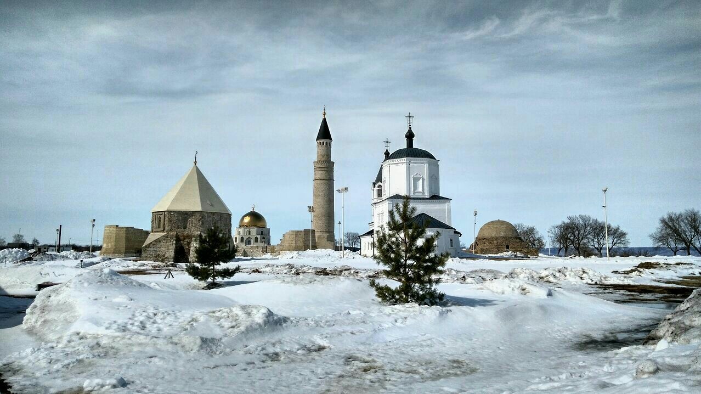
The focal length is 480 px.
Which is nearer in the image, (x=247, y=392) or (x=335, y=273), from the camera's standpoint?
(x=247, y=392)

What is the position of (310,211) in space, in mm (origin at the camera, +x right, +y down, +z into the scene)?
(-5843, 2107, 69562)

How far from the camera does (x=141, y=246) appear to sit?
1934 inches

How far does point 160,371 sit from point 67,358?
160cm

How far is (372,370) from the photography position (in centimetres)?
728

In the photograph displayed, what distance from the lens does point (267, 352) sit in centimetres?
834

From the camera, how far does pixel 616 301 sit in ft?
51.3

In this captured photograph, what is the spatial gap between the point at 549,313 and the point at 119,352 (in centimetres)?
1018

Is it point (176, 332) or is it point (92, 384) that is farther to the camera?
point (176, 332)

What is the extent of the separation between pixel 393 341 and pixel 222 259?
1215 cm

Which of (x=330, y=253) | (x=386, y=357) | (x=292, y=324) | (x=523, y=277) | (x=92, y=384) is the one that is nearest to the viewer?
(x=92, y=384)

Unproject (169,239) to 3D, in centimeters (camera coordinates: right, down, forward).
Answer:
(-1571, 370, 4172)

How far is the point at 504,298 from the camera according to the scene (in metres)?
14.8

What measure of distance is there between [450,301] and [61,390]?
385 inches

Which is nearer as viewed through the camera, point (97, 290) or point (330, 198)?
point (97, 290)

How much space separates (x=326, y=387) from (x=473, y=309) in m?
6.59

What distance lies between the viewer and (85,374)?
670 cm

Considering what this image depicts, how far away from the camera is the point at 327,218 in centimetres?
6912

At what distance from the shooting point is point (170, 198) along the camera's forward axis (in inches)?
1736

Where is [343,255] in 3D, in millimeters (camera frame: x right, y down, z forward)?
(-719, 5728, 46625)

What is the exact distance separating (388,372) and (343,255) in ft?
132

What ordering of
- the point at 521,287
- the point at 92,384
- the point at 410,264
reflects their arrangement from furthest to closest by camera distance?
the point at 521,287 → the point at 410,264 → the point at 92,384

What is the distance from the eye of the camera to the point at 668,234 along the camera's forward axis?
5562 cm
